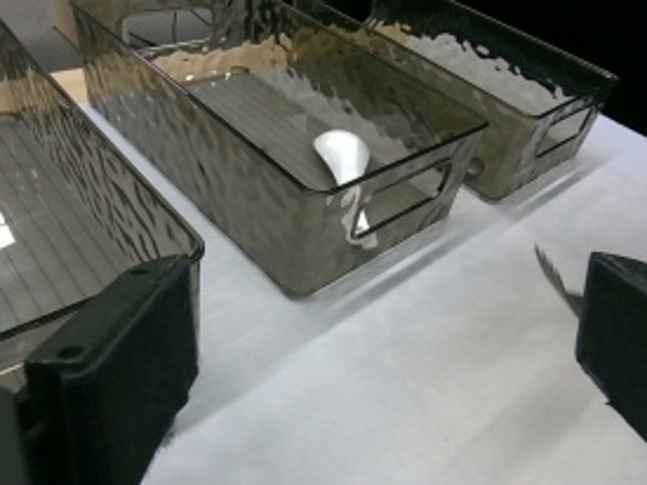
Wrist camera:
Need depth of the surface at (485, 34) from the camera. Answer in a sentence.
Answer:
That's 499 mm.
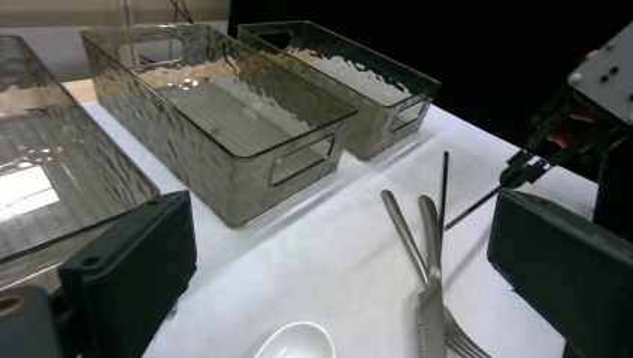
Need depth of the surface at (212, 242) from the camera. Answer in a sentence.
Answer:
That's 261 mm.
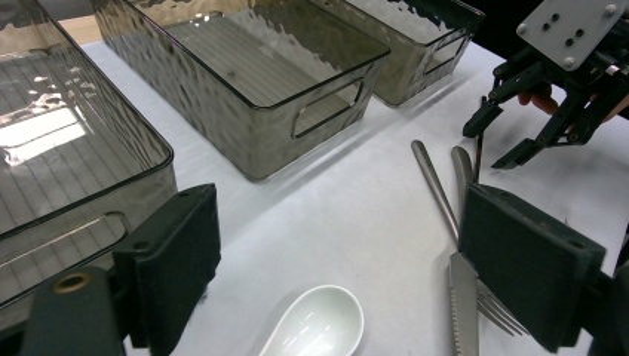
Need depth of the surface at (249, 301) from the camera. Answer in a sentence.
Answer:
That's 200 mm.
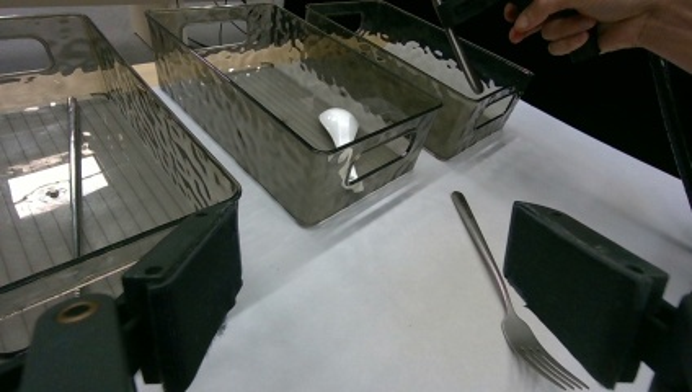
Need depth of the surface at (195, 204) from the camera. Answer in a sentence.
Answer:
That's 261 mm.
